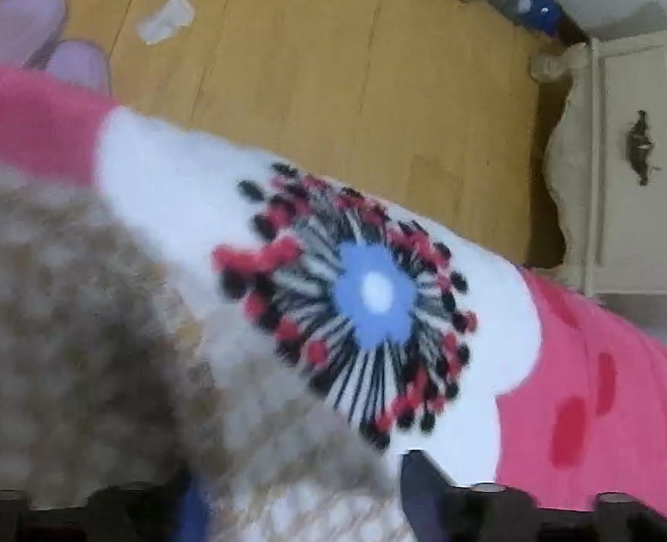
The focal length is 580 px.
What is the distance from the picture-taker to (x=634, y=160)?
0.985 meters

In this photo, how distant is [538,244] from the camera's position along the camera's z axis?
48.45 inches

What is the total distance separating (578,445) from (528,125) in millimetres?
1010

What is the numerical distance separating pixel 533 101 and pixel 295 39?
2.046ft

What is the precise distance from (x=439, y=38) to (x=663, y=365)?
0.805 meters

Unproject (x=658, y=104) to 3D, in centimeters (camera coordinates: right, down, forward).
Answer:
(61.6, -33.2, 95.3)

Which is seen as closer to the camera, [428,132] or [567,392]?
[567,392]

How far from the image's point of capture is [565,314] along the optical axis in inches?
13.95

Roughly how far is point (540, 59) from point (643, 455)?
3.298ft

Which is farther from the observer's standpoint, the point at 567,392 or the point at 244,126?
the point at 244,126

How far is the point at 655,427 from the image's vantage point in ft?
1.500

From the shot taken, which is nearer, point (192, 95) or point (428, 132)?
point (192, 95)

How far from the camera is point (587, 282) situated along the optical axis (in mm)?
1040

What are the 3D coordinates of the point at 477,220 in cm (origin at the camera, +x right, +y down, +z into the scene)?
(28.1, -10.1, 110.9)

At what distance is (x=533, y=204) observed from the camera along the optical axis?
122.6 cm

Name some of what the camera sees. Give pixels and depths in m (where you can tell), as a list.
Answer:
- pink flower-print blanket [619,406]: 0.399 m
- beige-and-white houndstooth knit garment [2,298]
- blue-centred flower [372,291]

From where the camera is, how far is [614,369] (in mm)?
397

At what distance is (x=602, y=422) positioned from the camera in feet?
1.236
